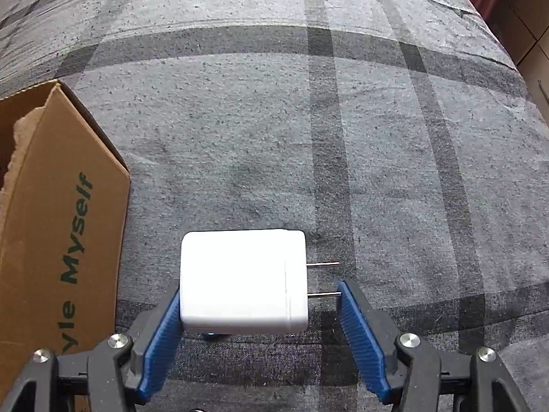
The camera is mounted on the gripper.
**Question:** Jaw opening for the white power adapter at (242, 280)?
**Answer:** 4.8 centimetres

